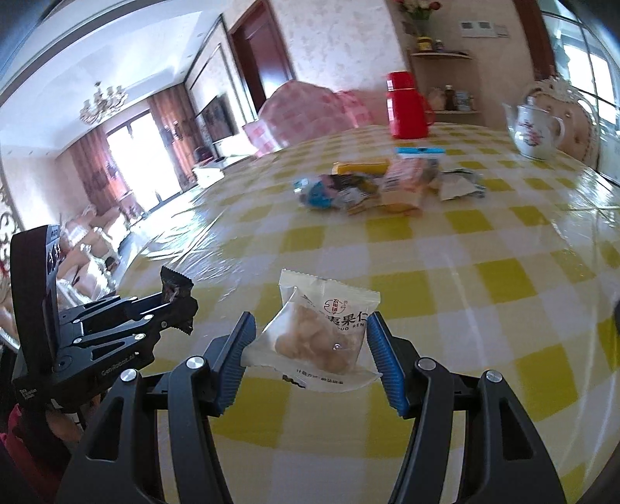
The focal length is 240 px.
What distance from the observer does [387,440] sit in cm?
10.9

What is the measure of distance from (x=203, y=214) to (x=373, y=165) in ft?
1.305

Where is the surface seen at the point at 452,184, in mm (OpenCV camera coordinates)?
(207, -107, 295)

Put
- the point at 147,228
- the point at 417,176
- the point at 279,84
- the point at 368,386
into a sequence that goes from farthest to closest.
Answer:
the point at 147,228 > the point at 279,84 > the point at 417,176 > the point at 368,386

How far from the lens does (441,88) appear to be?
3.185 feet

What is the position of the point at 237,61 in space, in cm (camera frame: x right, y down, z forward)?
(-83.1, -220.2, 191.1)

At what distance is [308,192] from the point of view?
36.2cm

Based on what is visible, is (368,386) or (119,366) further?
(368,386)

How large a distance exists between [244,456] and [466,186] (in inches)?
15.87

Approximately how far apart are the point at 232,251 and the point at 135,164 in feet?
17.260

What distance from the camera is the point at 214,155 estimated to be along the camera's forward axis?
4.274 metres

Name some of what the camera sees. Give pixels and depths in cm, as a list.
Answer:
- pale packet (322,333): 10.6 cm

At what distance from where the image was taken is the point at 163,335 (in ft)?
0.754

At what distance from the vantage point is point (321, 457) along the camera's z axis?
11.0cm

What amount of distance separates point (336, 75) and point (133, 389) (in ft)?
5.858

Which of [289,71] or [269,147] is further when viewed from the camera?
[289,71]

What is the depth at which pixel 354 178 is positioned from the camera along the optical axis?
0.338m

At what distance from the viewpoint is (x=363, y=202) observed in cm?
32.4
